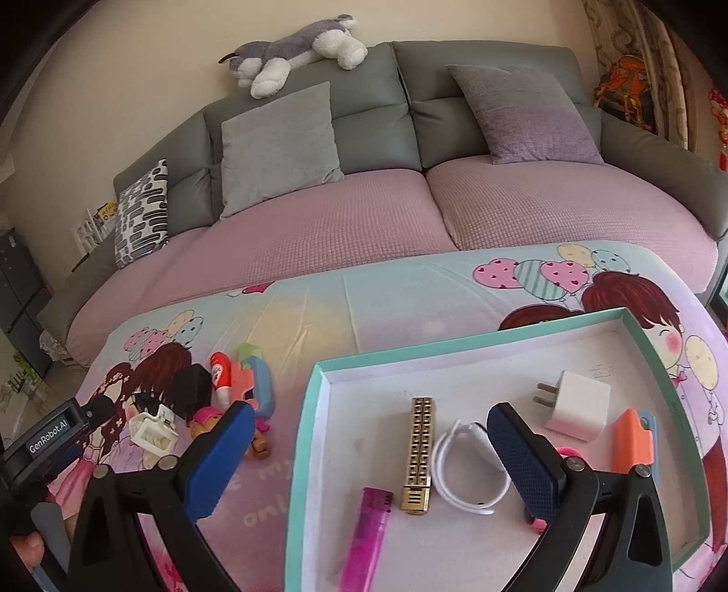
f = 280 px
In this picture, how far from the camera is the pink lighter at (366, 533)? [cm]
13.9

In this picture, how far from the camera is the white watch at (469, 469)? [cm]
16.2

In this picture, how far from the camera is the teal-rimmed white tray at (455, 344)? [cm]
21.0

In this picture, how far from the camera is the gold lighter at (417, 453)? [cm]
16.2

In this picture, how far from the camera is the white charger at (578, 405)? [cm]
14.3

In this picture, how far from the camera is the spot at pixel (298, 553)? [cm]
12.7

